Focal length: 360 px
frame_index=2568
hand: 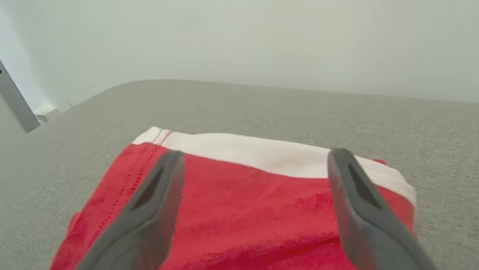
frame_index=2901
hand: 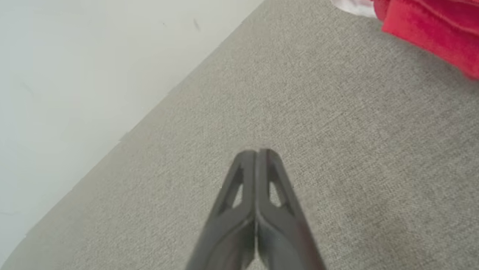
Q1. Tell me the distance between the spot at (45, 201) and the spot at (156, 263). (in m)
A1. approx. 0.61m

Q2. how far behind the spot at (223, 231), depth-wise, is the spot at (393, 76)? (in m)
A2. approx. 0.11m

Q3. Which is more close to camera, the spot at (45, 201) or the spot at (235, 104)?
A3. the spot at (235, 104)

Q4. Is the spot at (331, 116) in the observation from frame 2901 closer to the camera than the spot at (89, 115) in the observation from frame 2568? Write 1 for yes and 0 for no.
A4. 1

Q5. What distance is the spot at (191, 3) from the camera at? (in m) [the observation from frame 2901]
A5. approx. 0.55m

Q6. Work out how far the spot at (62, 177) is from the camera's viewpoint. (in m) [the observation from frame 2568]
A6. approx. 0.37m

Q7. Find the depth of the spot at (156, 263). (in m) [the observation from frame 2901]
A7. approx. 0.25m

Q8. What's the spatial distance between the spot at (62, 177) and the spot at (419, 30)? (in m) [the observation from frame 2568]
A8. approx. 0.45m

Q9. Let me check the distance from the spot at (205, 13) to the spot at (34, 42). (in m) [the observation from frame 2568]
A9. approx. 0.58m

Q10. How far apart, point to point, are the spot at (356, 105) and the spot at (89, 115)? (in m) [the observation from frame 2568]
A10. approx. 0.37m

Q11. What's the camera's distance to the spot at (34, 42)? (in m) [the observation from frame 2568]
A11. approx. 0.97m

